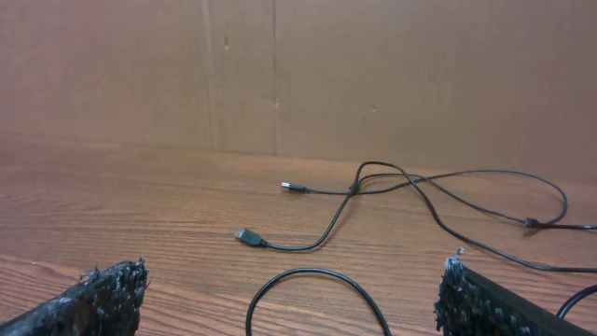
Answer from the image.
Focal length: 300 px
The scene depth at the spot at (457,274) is 88 mm.
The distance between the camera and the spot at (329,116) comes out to 604 mm.
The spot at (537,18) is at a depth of 478 mm.
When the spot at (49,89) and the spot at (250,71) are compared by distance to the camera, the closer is the spot at (250,71).
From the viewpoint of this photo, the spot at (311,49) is 564 mm away.
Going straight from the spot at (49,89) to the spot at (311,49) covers 633 mm.
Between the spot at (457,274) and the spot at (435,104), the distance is 534 mm.
